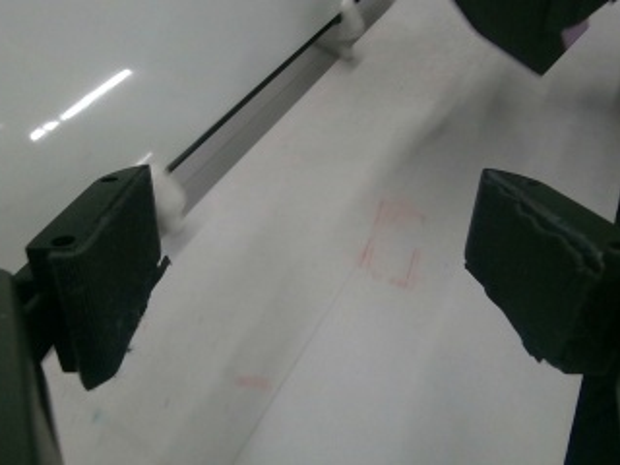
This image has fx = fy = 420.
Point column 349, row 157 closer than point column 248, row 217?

no

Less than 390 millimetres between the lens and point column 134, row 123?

yes

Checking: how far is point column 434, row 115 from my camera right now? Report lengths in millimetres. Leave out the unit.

268

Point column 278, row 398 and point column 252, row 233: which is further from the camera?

point column 252, row 233

